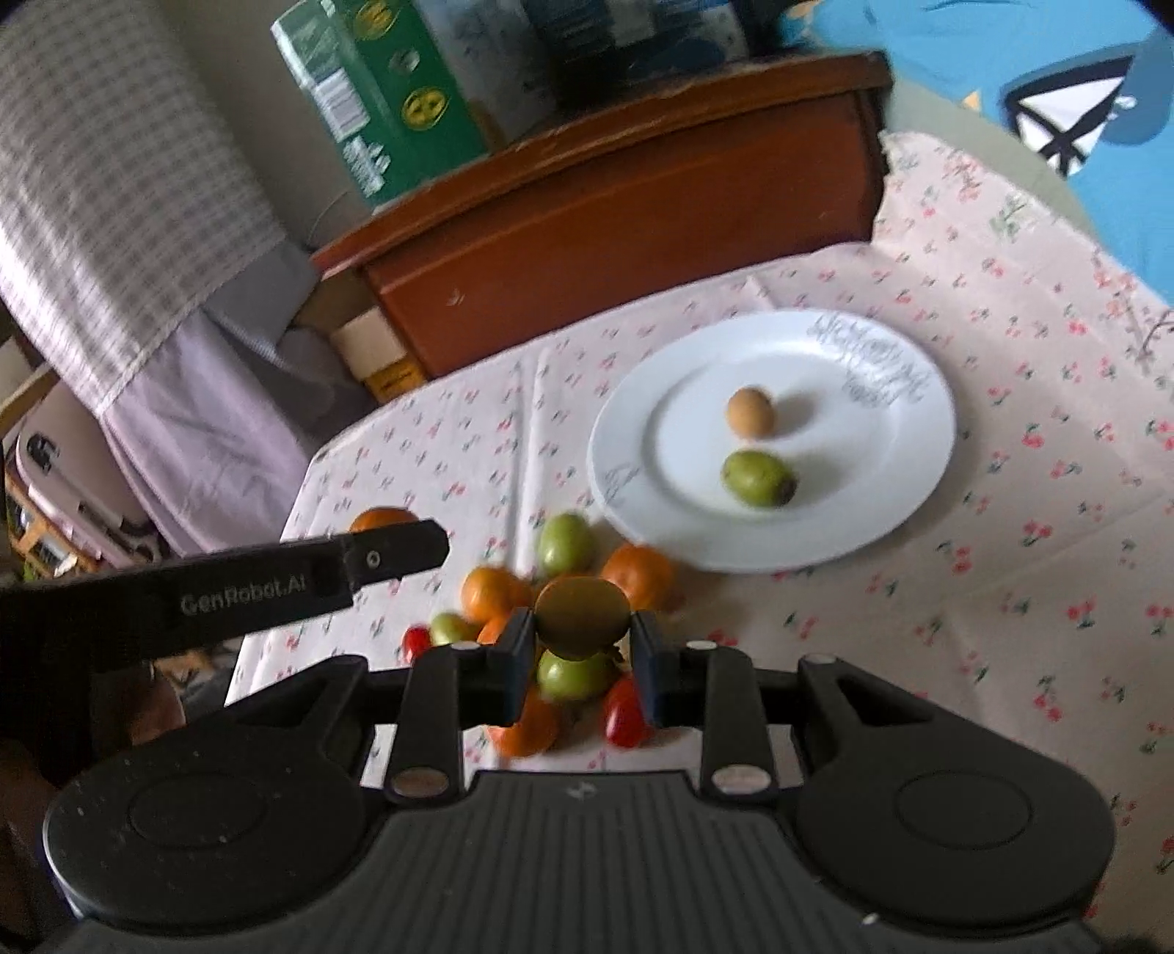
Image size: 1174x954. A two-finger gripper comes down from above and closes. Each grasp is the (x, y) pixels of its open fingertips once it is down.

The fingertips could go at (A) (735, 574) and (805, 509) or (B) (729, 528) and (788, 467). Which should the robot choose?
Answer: B

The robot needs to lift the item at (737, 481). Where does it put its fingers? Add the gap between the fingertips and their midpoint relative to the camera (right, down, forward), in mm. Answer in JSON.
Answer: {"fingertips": [[699, 473], [830, 525]], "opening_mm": 77, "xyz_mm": [87, 2, 252]}

